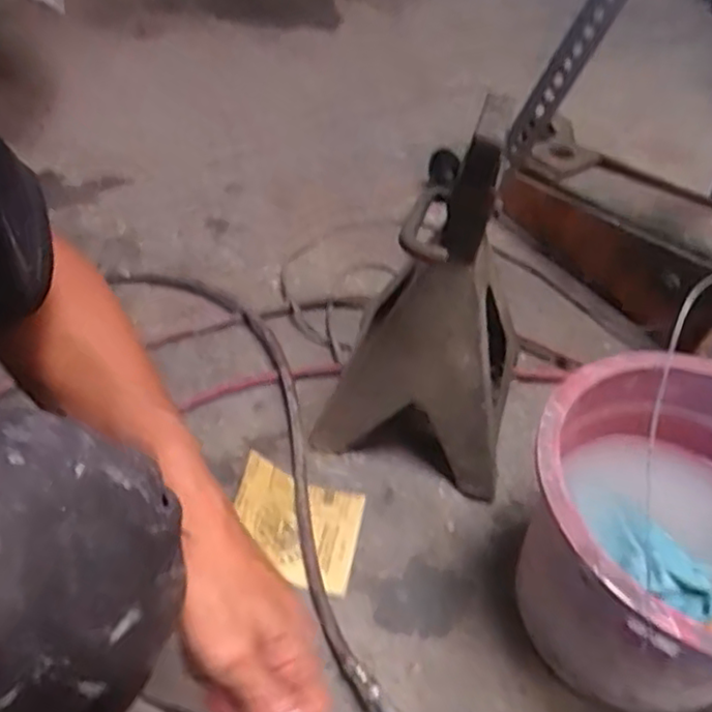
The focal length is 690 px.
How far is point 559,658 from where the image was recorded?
62.7 centimetres

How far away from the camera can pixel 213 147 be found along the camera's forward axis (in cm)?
138.0

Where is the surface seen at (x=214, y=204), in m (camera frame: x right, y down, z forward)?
(-0.242, -0.259, 1.188)

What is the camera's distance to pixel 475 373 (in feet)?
2.389

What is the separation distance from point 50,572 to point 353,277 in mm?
848

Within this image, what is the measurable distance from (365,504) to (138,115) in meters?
1.157

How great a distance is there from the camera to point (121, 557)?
27.0 centimetres

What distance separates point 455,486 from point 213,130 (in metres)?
0.980

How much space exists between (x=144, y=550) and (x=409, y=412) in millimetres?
573

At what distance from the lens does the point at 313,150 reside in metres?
1.311

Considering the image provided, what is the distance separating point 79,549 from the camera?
25.8 cm

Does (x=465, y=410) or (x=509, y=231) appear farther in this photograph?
(x=509, y=231)

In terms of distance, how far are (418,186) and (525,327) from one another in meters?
0.356

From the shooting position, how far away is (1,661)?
9.55 inches

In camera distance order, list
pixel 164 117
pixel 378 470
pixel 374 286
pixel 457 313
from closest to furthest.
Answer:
pixel 457 313, pixel 378 470, pixel 374 286, pixel 164 117

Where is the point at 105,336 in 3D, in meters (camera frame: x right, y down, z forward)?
(-0.150, -0.011, 0.414)

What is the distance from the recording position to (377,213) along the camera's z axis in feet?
3.820

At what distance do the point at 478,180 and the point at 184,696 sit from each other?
53.1 cm

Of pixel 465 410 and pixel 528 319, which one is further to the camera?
pixel 528 319

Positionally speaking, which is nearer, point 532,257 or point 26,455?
point 26,455

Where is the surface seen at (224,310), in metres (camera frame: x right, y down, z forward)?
(-0.182, -0.062, 0.959)

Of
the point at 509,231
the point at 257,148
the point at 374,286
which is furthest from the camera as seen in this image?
the point at 257,148

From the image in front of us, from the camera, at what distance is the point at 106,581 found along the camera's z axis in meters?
0.263
